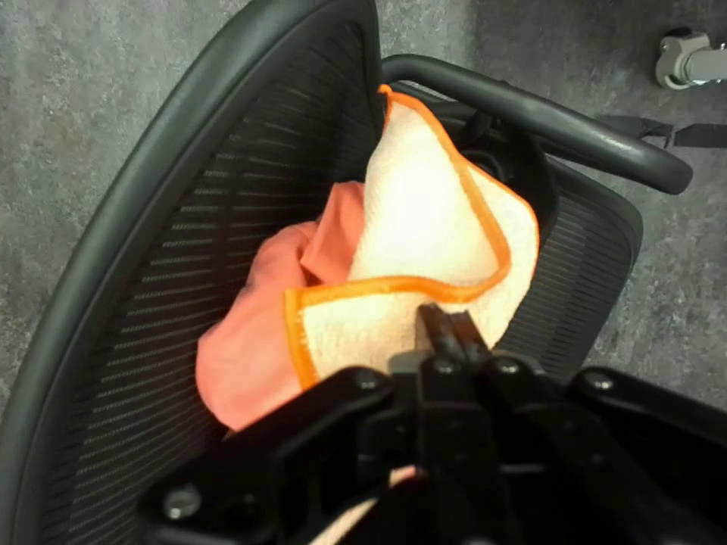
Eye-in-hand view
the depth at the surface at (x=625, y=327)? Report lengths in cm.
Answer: 135.9 cm
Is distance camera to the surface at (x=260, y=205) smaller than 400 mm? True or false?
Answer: true
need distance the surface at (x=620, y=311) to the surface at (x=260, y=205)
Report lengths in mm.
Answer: 1231 mm
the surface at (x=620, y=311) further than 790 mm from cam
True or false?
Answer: true
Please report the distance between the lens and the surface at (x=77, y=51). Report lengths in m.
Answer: 1.079 m
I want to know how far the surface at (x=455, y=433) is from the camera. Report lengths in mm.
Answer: 97 mm
